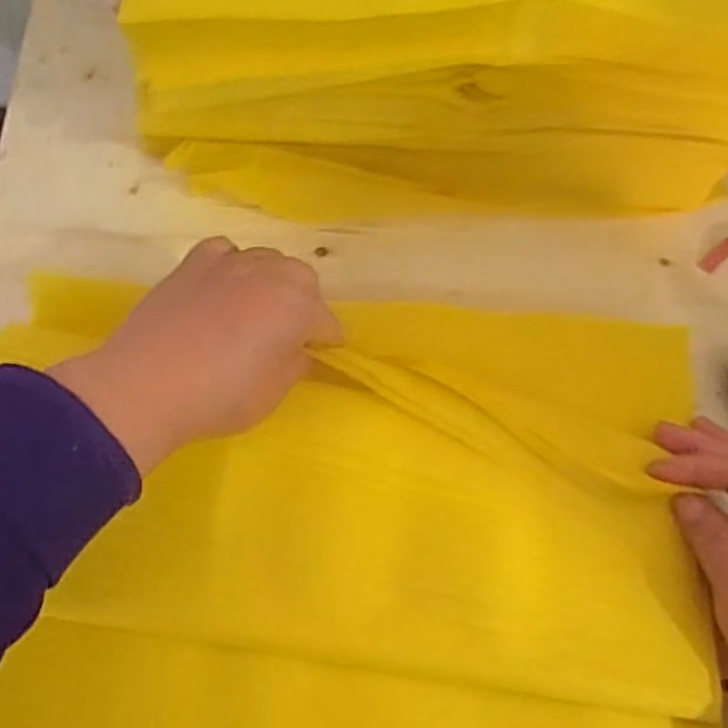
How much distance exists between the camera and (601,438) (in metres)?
0.378

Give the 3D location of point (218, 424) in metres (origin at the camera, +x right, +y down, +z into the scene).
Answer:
(-0.062, 0.026, 0.305)

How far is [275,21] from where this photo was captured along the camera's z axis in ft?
1.194

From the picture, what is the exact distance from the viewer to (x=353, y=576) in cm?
34.2

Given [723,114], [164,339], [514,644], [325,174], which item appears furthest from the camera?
[325,174]

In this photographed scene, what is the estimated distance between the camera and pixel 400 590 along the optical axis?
0.342 metres

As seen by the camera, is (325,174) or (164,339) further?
(325,174)

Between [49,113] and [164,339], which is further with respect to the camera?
[49,113]

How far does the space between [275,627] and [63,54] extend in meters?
0.428

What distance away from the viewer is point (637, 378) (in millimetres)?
410

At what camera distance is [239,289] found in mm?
318

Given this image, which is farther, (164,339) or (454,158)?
(454,158)

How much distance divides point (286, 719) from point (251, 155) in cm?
33.3

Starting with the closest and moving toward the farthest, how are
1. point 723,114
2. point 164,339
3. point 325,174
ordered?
point 164,339 → point 723,114 → point 325,174

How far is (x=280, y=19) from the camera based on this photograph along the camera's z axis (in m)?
0.363

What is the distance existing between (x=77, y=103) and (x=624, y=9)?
346 millimetres

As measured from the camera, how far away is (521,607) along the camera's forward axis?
0.345 metres

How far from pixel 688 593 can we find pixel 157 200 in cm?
37.8

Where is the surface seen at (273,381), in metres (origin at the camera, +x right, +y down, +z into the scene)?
(-0.040, 0.008, 0.319)

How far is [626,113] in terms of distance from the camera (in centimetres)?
42.1

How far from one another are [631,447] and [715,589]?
0.076m

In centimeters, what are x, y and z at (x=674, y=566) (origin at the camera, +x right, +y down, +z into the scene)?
(14.6, 9.7, 35.9)

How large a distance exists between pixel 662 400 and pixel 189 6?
1.026 feet
